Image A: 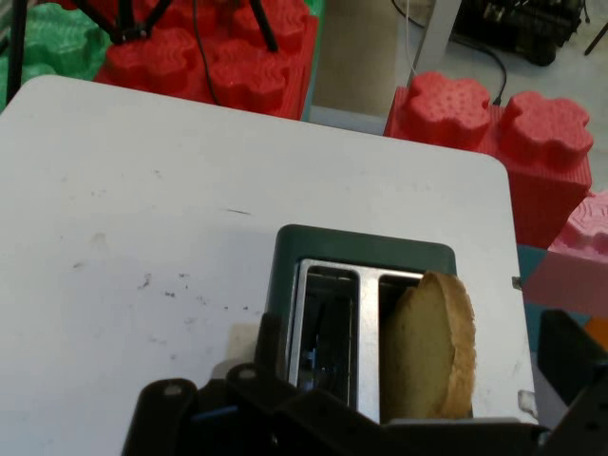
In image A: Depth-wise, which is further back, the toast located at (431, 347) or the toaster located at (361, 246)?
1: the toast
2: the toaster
2
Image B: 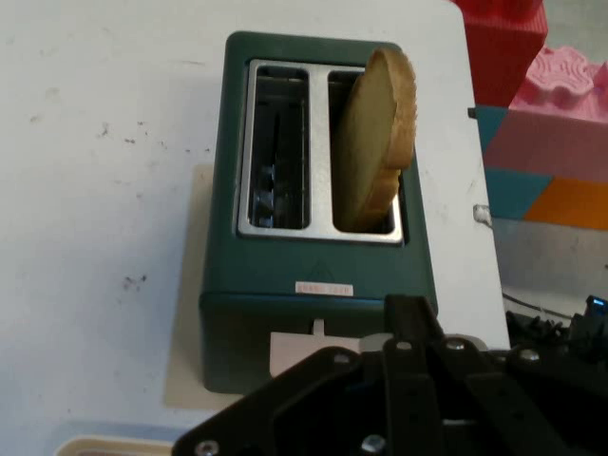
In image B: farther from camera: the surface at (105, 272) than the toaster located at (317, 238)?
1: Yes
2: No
1
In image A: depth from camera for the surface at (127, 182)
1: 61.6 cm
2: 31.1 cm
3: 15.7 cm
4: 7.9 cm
1
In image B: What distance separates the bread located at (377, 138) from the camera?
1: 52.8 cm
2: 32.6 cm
2
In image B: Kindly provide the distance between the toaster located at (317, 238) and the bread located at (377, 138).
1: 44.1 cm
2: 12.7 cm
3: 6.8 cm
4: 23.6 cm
3
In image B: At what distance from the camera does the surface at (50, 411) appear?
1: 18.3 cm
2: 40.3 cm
2
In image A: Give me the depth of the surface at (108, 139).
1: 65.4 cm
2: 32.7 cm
1
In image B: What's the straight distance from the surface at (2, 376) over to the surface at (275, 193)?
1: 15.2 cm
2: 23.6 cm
2
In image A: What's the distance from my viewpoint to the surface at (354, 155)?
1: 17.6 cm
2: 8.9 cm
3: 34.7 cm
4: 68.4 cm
4
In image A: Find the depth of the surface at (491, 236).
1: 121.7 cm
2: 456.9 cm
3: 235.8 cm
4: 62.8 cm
4
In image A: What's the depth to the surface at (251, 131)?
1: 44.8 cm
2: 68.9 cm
2
